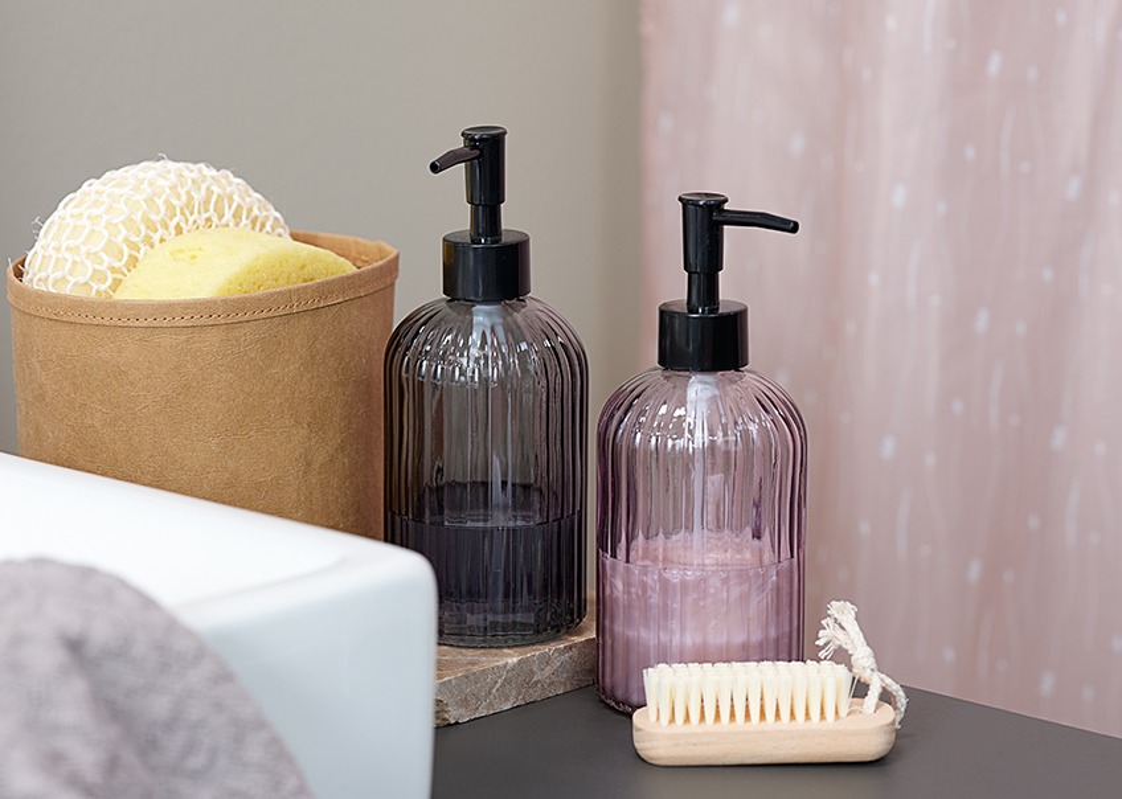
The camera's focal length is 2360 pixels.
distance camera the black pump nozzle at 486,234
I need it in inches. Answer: 33.6 inches
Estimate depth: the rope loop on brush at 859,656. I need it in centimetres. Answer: 81.0 centimetres
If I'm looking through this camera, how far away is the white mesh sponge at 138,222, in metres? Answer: 0.841 metres
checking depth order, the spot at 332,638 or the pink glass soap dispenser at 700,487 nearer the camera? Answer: the spot at 332,638
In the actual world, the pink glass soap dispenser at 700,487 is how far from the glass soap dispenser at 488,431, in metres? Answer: 0.082 metres
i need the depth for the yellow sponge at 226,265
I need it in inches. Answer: 32.5 inches
